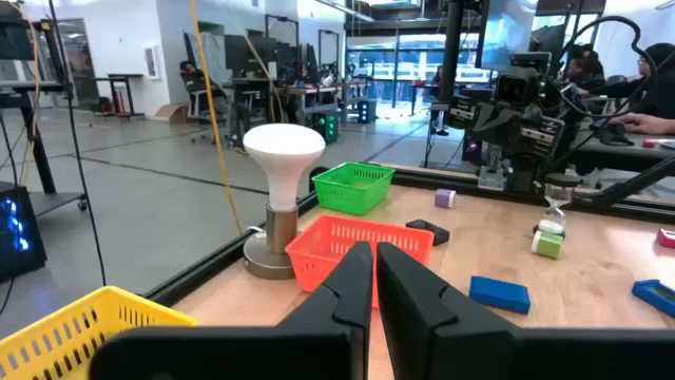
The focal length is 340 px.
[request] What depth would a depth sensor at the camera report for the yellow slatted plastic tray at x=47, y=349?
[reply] 26.6 centimetres.
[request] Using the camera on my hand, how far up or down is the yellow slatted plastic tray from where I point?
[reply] 15.0 centimetres down.
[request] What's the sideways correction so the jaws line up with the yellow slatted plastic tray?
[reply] Looks like 24.0 centimetres left.
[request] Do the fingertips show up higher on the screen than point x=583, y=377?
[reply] Yes.
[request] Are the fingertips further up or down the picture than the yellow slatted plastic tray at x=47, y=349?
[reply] The fingertips are further up in the picture.
